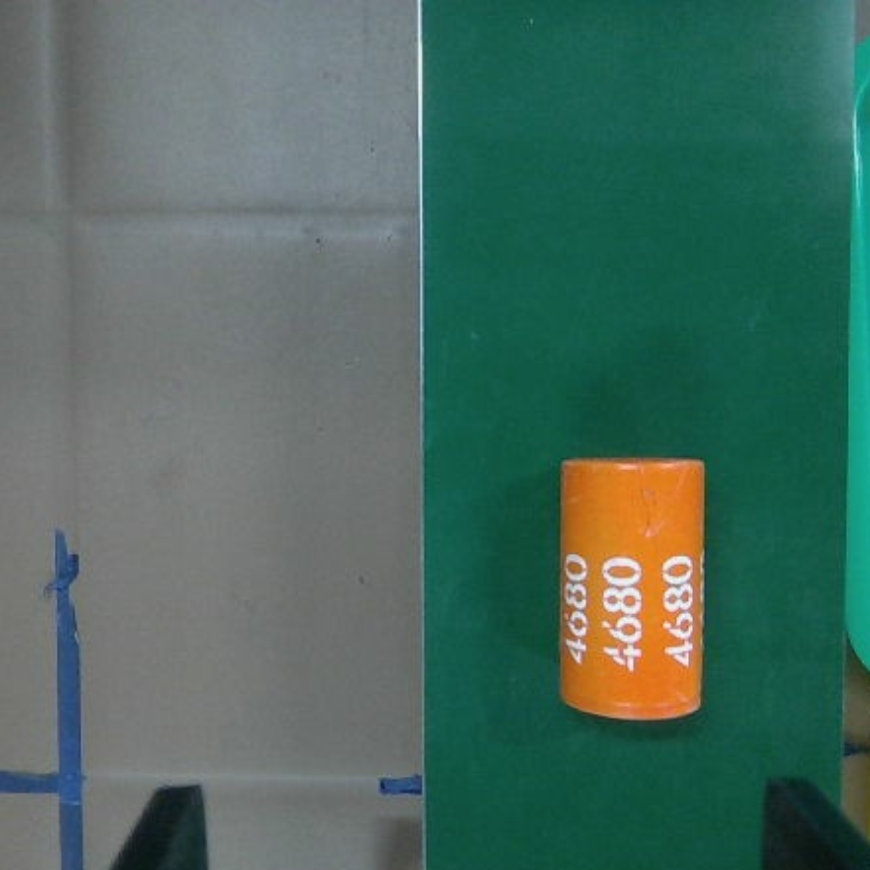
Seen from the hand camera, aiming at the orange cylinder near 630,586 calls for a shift up.
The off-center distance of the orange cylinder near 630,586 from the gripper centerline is 5.6 centimetres to the right.
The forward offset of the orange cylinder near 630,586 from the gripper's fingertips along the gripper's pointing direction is 12.9 centimetres.
